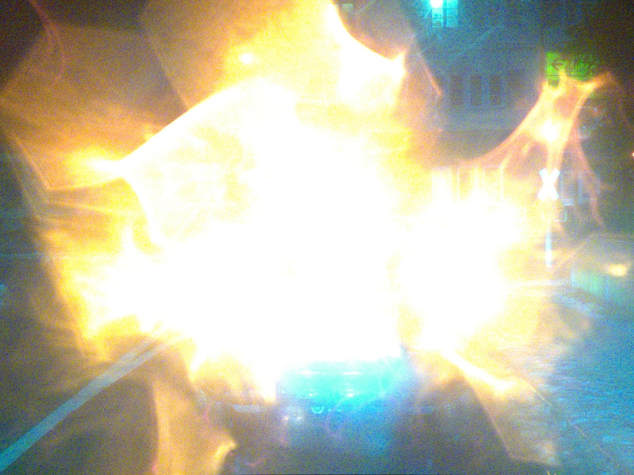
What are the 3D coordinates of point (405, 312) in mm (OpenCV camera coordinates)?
(522, 439, 8049)

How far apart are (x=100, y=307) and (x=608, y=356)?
1724 inches

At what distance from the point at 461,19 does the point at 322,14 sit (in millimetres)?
5552

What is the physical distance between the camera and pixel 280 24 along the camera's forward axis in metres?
54.6

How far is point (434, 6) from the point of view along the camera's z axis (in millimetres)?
53225

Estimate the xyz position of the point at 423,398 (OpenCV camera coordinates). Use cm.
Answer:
(63, 94, 798)

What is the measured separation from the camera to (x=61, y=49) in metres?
75.0

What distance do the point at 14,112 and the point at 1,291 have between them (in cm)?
5028

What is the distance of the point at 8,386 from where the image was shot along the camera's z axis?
11.6 meters

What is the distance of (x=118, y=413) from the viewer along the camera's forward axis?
393 inches

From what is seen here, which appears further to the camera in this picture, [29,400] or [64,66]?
[64,66]

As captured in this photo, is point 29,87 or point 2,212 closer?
point 2,212

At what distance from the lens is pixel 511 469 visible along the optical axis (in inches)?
311

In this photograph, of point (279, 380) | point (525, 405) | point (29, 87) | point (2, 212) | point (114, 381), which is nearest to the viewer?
point (279, 380)

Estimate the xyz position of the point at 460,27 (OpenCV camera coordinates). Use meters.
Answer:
(5.62, -8.16, 53.11)

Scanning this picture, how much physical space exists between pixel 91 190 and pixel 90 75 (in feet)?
68.5

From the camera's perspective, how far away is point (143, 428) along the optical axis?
9.17 meters

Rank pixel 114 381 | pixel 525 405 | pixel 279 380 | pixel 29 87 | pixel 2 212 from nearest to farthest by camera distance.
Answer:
pixel 279 380 < pixel 525 405 < pixel 114 381 < pixel 2 212 < pixel 29 87

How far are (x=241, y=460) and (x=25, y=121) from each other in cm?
6446

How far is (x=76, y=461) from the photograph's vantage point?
26.5 feet

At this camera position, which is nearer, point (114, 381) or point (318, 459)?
point (318, 459)

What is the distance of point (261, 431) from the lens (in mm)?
7971

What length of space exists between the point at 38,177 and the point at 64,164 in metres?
1.19
